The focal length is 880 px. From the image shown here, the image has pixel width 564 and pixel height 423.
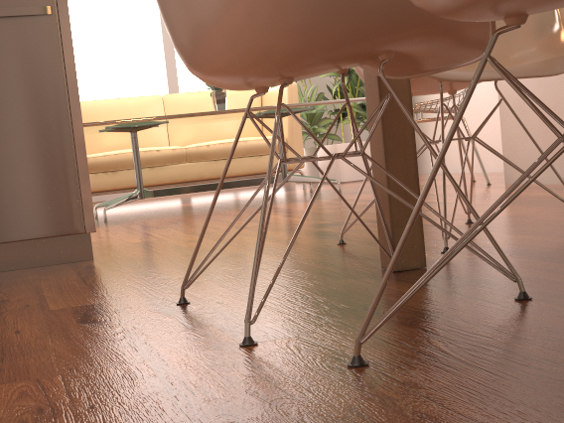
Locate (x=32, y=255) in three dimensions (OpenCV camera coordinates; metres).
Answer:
(-0.82, 0.14, 2.82)

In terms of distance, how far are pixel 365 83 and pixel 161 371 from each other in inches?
38.2

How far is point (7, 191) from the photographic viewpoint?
277 cm

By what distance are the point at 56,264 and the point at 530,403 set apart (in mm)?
2177

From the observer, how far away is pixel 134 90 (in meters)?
7.98

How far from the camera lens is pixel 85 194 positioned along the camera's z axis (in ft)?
9.38

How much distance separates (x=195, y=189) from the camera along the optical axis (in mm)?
5413

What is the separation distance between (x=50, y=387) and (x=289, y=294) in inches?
26.8

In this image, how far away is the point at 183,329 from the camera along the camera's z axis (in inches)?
59.5

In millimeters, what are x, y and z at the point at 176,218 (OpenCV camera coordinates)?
(-559, 40, 4607)

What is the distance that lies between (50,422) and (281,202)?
4.18 meters

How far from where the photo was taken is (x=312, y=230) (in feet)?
10.2

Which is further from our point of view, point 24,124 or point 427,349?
point 24,124

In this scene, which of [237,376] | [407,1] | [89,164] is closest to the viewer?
[237,376]

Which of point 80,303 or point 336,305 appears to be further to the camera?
point 80,303

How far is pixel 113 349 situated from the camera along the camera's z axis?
1.40m

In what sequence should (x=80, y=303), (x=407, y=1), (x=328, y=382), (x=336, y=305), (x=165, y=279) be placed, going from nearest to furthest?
(x=328, y=382) → (x=407, y=1) → (x=336, y=305) → (x=80, y=303) → (x=165, y=279)

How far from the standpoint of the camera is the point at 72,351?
1416 mm

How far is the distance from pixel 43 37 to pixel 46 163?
1.32ft

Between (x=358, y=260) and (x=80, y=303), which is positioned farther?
(x=358, y=260)

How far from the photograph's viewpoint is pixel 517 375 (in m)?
1.02

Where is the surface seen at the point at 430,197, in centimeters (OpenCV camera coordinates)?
(71, -7, 426)

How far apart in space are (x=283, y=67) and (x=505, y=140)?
3.38 meters
